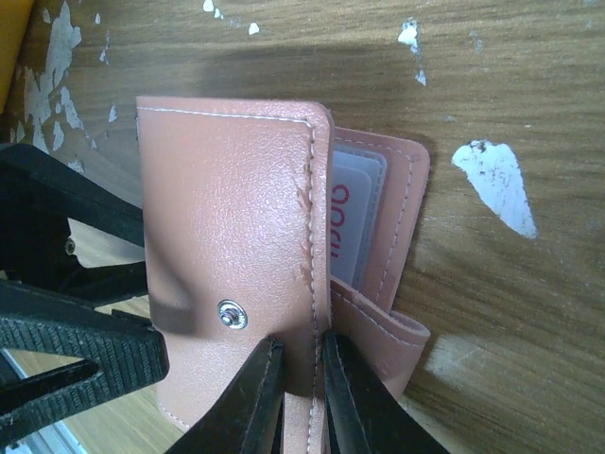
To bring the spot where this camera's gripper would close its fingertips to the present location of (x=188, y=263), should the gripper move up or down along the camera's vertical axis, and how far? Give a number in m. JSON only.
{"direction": "up", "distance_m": 0.024}

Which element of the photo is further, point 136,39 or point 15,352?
point 15,352

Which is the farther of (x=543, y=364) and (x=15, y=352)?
(x=15, y=352)

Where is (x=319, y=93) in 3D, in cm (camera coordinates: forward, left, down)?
(9.8, -0.4, -3.6)

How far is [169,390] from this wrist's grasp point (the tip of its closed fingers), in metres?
0.054

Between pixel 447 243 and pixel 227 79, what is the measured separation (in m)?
0.084

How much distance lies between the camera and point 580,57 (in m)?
0.064

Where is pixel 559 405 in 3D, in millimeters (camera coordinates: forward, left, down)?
(73, -51, 35)

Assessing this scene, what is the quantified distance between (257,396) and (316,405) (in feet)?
0.105

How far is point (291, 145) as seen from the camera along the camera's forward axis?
0.075 m

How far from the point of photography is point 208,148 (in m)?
0.086

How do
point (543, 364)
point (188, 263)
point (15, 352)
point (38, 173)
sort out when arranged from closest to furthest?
1. point (543, 364)
2. point (188, 263)
3. point (38, 173)
4. point (15, 352)

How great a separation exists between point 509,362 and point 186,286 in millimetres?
80

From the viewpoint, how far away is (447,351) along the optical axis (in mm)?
85

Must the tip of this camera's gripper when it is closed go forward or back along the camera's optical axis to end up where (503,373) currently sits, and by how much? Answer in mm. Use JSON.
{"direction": "back", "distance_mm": 17}

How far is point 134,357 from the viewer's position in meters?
0.088

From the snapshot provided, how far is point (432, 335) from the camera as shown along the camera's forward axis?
87mm

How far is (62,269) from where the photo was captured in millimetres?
140

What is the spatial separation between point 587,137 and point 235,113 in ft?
0.221

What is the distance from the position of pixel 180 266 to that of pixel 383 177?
59 mm

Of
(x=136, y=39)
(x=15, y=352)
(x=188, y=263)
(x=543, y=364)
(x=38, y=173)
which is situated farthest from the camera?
(x=15, y=352)

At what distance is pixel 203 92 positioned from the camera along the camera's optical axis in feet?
0.413

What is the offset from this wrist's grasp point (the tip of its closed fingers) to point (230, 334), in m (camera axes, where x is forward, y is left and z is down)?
(0.002, 0.020, -0.005)

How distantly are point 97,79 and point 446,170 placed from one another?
16.4 centimetres

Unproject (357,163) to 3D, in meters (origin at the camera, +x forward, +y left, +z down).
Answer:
(0.091, -0.013, -0.016)

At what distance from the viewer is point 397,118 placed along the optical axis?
0.086 meters

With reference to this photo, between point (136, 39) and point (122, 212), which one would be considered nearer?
point (122, 212)
